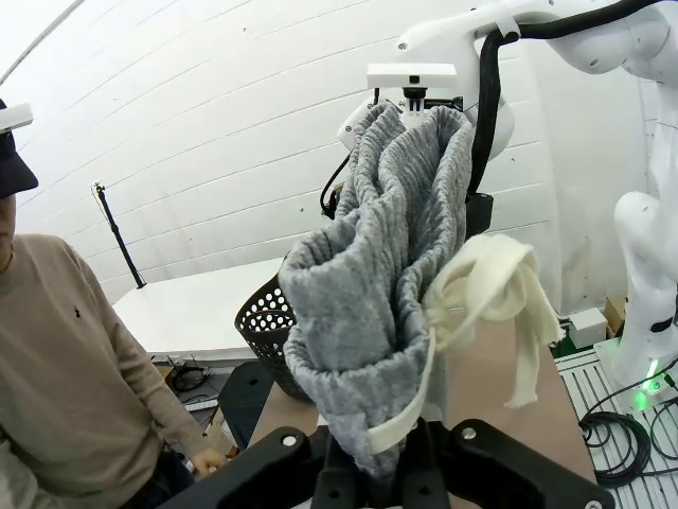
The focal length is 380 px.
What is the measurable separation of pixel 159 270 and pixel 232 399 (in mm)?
1131

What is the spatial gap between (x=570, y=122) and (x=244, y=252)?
1.683 metres

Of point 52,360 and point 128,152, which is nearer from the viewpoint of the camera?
point 52,360

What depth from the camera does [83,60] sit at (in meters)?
1.578

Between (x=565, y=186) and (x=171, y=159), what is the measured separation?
1.905 metres

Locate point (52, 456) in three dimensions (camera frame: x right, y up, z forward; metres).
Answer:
(-0.463, -0.320, 0.432)

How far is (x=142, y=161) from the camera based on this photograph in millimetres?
1804

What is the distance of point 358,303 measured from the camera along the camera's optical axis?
77mm

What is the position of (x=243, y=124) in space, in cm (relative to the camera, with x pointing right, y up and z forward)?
(-44.0, 61.9, 166.0)

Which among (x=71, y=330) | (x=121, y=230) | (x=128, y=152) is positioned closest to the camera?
(x=71, y=330)

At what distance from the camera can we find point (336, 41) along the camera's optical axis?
1463 millimetres

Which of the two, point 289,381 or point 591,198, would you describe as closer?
point 289,381

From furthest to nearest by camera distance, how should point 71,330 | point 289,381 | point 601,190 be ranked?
point 601,190 > point 289,381 > point 71,330

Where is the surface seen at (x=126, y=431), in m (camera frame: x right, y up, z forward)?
(-0.403, -0.328, 0.599)

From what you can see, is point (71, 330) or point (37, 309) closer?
point (37, 309)

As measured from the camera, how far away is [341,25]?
4.699 feet

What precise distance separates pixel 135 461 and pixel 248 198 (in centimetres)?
138.2

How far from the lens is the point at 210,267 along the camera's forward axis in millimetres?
1983

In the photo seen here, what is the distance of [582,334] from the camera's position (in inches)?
54.46

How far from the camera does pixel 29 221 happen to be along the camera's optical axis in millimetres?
2105

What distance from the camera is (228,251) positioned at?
75.85 inches

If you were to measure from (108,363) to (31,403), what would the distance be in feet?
0.621

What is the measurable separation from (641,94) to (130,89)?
2.502m
